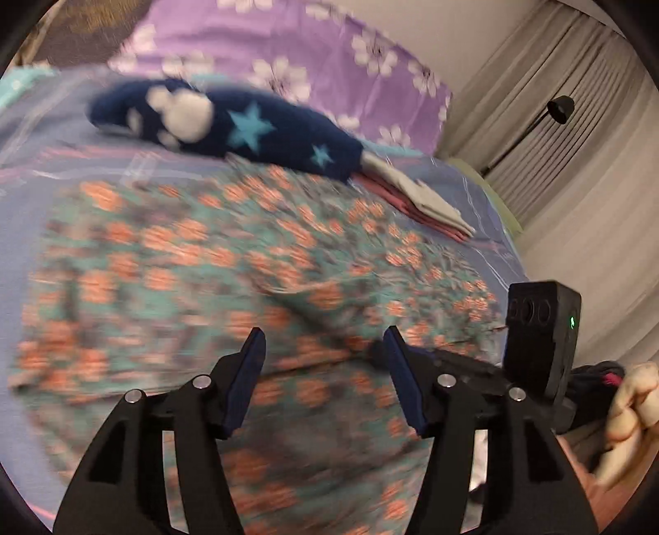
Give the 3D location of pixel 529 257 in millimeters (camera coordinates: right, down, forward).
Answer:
(1012, -54, 968)

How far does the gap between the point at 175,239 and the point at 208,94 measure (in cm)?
20.4

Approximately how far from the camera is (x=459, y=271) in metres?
0.331

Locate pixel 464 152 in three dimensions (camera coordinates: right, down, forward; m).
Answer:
(0.847, -0.706, 1.275)

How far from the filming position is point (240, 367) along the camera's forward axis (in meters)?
0.084

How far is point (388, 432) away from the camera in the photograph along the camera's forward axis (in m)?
0.147

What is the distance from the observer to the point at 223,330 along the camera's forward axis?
0.447 ft

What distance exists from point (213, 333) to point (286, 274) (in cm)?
7.2

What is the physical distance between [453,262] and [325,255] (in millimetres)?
221

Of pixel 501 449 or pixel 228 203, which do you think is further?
pixel 228 203

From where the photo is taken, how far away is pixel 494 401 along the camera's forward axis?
0.064 meters

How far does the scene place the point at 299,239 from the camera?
21.6 cm

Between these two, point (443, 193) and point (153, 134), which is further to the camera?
point (443, 193)

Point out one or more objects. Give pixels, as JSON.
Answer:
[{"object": "bedsheet", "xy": [45, 152]}]

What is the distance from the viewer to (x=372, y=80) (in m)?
0.854

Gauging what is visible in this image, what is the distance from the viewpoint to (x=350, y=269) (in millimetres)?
236

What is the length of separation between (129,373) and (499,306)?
0.474m
